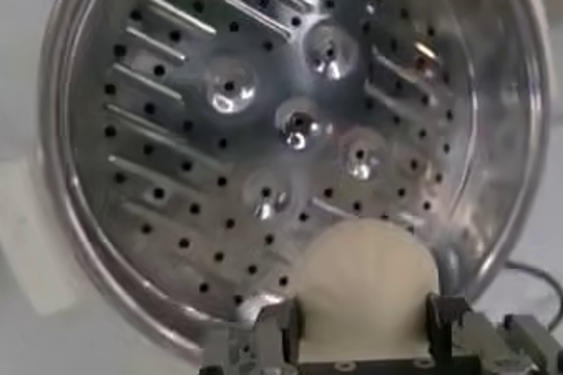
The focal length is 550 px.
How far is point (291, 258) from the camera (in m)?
0.382
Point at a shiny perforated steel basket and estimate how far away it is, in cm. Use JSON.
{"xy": [293, 62], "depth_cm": 36.3}
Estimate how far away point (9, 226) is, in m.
0.271
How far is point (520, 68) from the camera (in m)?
0.366
